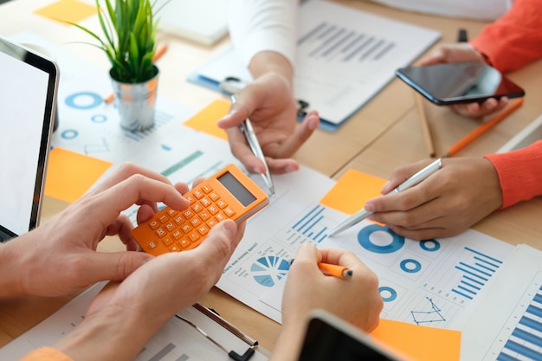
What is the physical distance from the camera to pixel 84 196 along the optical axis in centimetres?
75

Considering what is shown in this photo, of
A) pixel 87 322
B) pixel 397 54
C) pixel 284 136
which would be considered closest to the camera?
pixel 87 322

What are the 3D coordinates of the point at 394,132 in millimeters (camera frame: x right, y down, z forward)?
(221, -85, 1093)

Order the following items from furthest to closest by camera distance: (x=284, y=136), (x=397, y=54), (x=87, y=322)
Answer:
(x=397, y=54) → (x=284, y=136) → (x=87, y=322)

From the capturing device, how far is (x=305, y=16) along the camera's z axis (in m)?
1.43

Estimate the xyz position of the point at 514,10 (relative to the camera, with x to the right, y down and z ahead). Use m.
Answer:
(0.52, -0.36, 1.29)

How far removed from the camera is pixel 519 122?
44.1 inches

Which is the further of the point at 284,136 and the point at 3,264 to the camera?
the point at 284,136

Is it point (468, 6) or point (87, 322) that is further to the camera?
point (468, 6)

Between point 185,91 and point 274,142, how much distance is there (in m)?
0.26

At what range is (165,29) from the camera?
135cm

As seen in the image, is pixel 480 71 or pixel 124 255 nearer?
pixel 124 255

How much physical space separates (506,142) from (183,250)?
2.09ft

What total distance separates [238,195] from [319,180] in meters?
0.22

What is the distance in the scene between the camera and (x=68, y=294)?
75 centimetres

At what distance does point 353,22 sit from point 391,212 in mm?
686

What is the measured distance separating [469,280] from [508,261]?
0.08m

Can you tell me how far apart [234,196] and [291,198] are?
0.55 ft

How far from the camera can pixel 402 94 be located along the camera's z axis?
1.19 meters

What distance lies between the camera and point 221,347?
690 mm

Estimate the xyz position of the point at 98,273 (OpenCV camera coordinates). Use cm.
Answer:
(-19, 10, 69)

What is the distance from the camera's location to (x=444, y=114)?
114cm

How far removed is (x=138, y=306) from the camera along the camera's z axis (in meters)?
0.65
